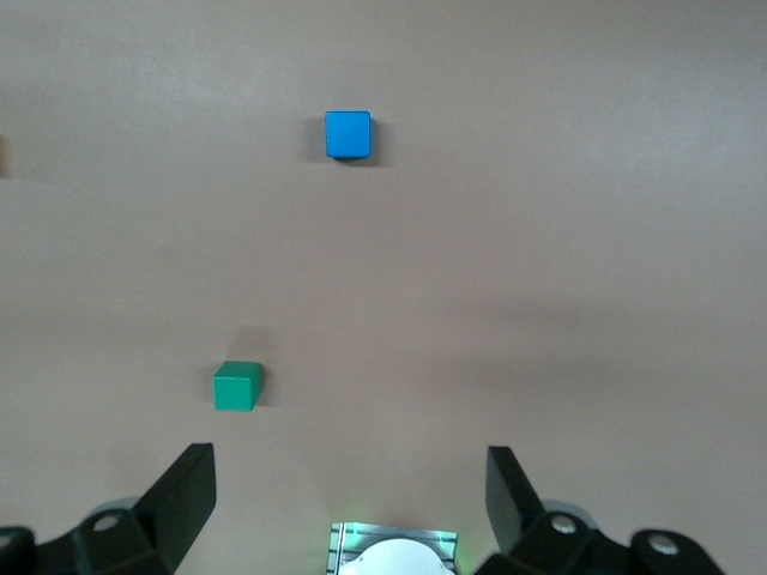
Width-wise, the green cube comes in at 63 mm.
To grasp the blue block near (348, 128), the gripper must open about 50 mm.
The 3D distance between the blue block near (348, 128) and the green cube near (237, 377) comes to 338 mm.
